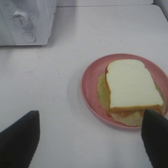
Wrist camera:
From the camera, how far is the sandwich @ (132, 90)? Around 36.6cm.
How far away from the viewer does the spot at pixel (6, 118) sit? The depth is 39.8cm.
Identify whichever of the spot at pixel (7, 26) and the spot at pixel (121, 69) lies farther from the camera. That's the spot at pixel (7, 26).
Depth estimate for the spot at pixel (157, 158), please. I'd estimate 9.9cm.
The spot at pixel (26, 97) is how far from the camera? Roughly 42.8cm from the viewpoint.
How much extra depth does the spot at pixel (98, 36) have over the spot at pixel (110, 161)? Looks like 22.7cm.
